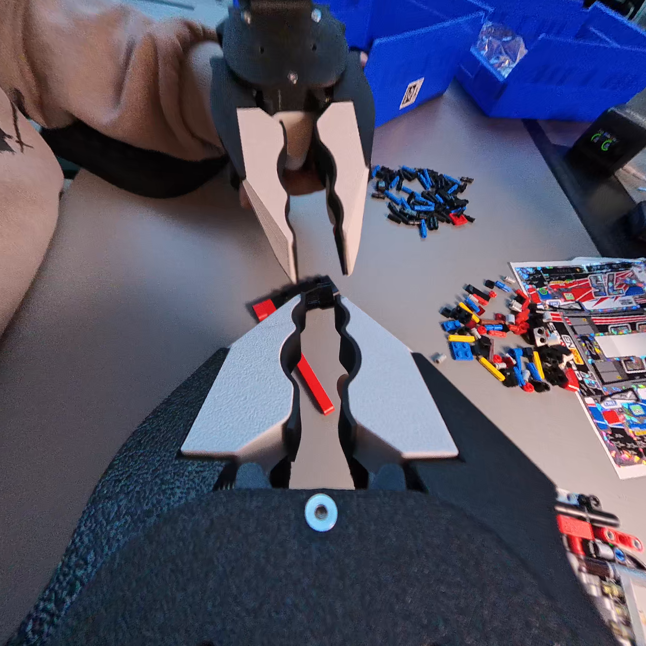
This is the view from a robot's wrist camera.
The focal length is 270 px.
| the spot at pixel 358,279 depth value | 25 cm |
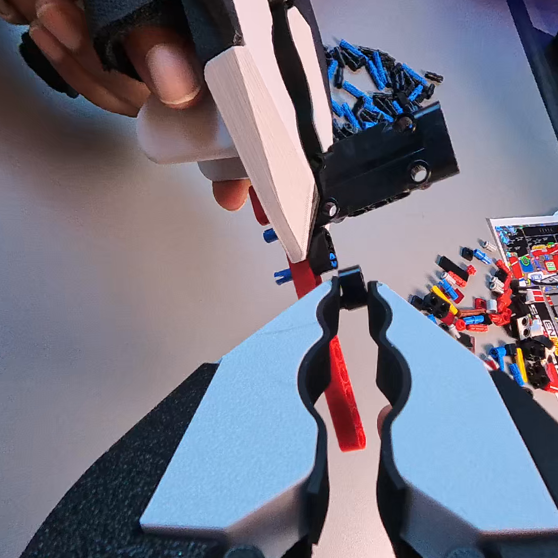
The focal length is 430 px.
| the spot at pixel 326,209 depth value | 15 cm |
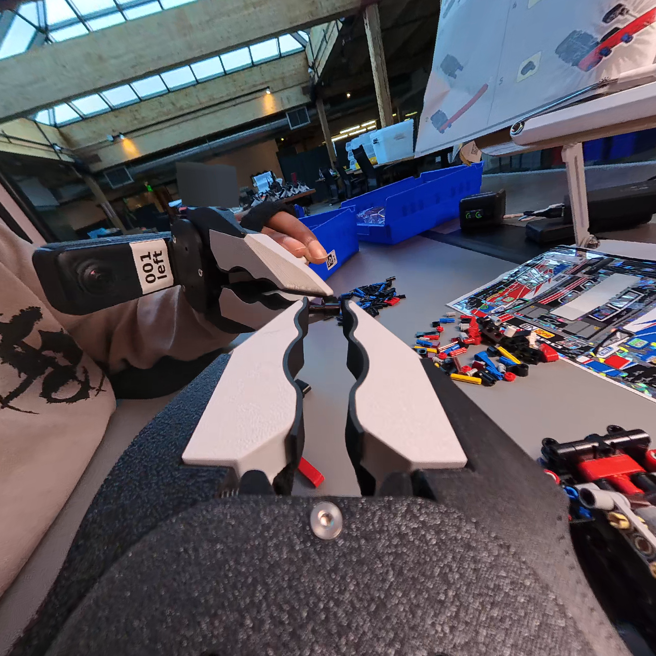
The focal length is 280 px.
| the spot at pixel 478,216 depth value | 55 cm |
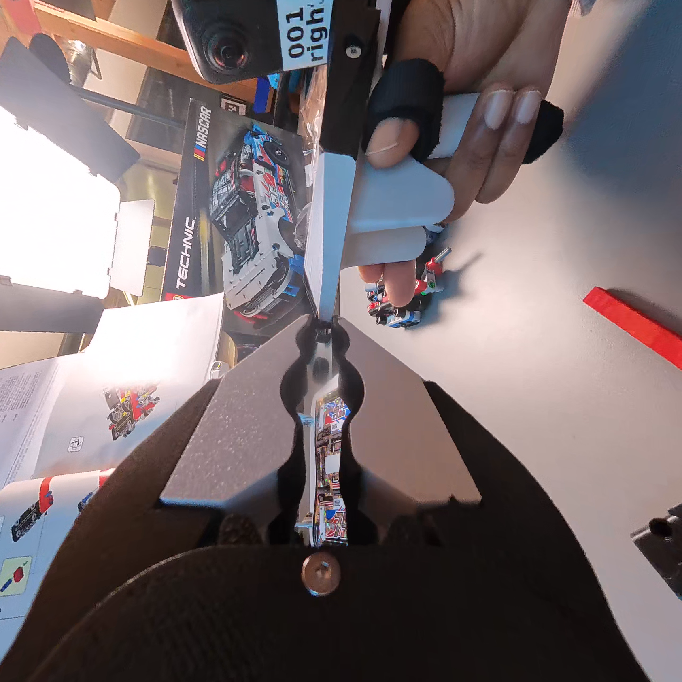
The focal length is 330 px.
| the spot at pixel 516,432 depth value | 19 cm |
